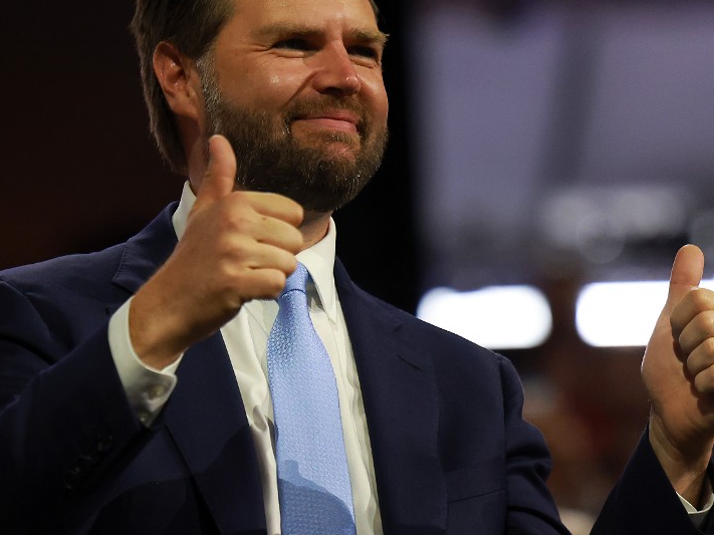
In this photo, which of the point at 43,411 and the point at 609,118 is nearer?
the point at 43,411

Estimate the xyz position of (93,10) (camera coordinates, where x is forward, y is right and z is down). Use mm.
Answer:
(16752, -1425, -1393)

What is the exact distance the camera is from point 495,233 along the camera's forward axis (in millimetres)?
26876

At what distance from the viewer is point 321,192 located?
3625 millimetres

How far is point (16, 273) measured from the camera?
355 cm

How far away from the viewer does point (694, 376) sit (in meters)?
3.29

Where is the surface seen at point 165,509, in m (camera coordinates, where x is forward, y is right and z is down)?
(3.25, -0.20, 0.25)

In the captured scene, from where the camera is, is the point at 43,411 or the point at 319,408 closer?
the point at 43,411

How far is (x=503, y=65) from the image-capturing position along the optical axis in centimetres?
2231

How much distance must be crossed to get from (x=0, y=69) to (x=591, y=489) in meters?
7.22

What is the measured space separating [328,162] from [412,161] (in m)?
4.33

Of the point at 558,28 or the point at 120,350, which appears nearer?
the point at 120,350

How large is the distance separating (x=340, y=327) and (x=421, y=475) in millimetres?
352

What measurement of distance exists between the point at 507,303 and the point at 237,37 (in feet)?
68.9

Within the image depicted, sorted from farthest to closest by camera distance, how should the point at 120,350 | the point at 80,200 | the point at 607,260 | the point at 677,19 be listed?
the point at 607,260 > the point at 677,19 > the point at 80,200 > the point at 120,350

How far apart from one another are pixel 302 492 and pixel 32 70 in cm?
1334

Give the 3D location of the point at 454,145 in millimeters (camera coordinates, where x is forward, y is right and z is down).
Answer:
(24780, 777, -978)

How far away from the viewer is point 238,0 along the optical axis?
12.3 ft

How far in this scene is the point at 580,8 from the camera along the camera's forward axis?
1976 cm

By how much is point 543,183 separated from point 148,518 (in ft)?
74.4

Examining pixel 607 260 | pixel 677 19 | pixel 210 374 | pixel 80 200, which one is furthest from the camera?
pixel 607 260

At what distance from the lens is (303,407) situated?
3.45 m

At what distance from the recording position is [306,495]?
132 inches
